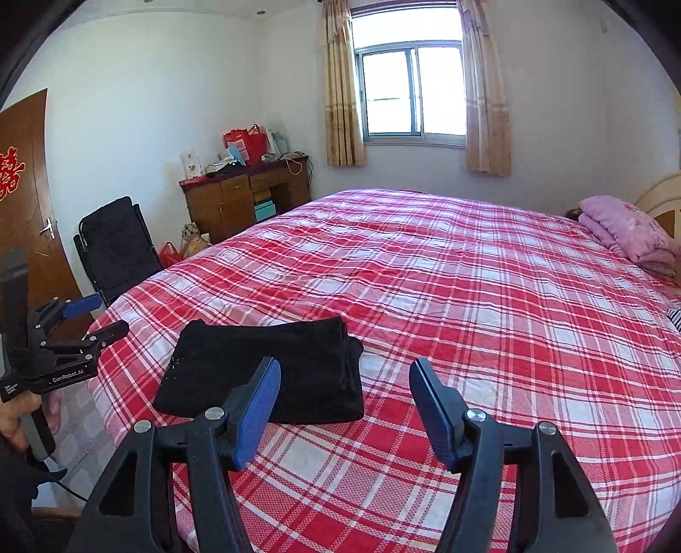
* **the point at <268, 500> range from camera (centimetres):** 19.3
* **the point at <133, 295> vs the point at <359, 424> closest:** point at <359, 424>
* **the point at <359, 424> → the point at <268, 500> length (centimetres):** 13.5
